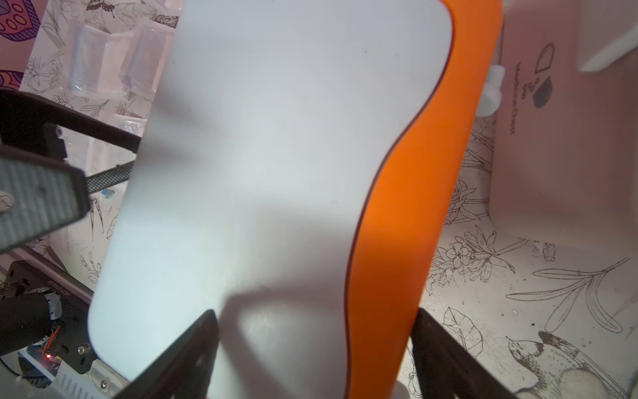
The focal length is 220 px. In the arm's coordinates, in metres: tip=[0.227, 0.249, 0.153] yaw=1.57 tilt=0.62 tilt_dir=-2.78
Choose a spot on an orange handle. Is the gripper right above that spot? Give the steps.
Orange handle: at (424, 207)
Where the gripper would land: (314, 323)
Gap right in the picture: about 0.043 m
Gap up in the picture: about 0.045 m
Picture right, in the arm's axes = (cos(yaw), sin(yaw)) = (cos(1.57), sin(1.57)) = (0.001, 1.000)
Picture up, in the arm's axes = (-sin(yaw), cos(yaw)) = (-1.000, 0.001)
Move = gap right * picture right + gap up * picture up = 0.043 * (0.001, 1.000) + 0.045 * (-1.000, 0.001) = (-0.045, 0.043) m
New position = tip + move = (0.227, 0.249) + (-0.045, 0.043) = (0.182, 0.292) m
Distance to move = sqrt((-0.045)^2 + 0.043^2) = 0.062 m
Lined up (within 0.02 m)? 0.062 >= 0.02, so no
